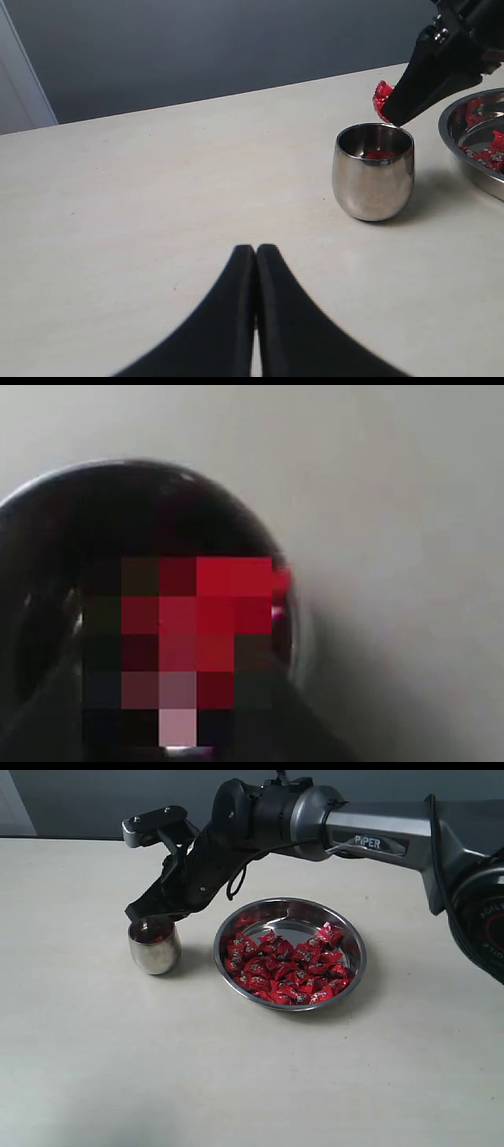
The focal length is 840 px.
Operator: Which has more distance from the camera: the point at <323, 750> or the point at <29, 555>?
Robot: point at <29, 555>
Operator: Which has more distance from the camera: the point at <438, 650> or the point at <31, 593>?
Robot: point at <438, 650>
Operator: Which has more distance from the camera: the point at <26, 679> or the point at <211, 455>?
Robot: point at <211, 455>
